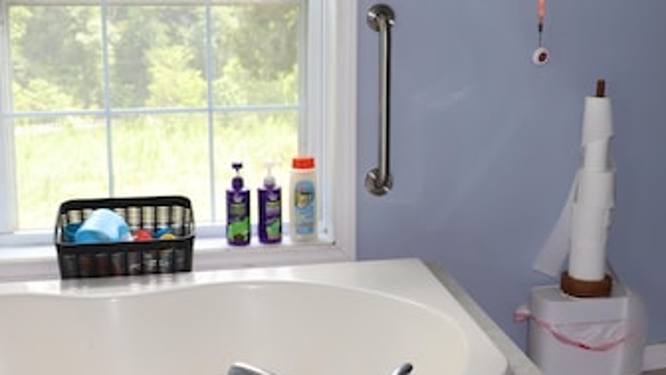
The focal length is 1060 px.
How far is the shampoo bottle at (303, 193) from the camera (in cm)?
286.9
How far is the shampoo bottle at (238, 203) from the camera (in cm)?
282.6
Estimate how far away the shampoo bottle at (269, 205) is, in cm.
284.6
